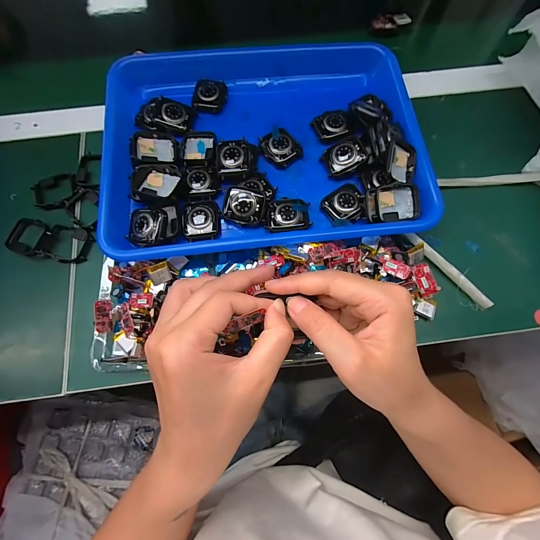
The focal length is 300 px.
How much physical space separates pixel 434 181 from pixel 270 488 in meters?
0.343

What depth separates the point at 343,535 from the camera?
0.234 m

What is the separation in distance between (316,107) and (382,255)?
0.642ft

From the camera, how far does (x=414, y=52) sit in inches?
62.15

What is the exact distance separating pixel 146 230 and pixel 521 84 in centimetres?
44.2

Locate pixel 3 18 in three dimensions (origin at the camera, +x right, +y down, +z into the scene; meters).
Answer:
(-0.983, -0.927, 1.090)

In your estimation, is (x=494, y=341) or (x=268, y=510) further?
(x=494, y=341)

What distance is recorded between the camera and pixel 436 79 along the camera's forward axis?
37.6cm

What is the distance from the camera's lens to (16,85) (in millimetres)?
1219

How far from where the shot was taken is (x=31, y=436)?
0.783 m

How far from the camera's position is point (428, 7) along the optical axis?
1.394 meters

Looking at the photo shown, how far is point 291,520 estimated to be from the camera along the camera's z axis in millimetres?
251

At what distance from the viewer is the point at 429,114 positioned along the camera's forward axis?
36.3cm

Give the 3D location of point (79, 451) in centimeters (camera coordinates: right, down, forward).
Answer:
(-48.6, 46.2, 75.2)

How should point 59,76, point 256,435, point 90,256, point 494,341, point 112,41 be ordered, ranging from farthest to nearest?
point 112,41
point 59,76
point 494,341
point 256,435
point 90,256

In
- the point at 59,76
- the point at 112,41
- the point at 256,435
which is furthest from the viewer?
the point at 112,41

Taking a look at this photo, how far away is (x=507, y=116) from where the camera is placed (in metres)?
0.339

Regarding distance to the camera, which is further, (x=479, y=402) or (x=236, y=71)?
(x=479, y=402)

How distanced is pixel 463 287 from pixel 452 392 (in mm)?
513

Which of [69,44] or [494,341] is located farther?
[69,44]

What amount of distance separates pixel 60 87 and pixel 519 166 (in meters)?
1.748

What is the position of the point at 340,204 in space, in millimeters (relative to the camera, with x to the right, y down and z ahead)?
(70, -66, 296)

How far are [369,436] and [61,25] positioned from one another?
1.901 meters
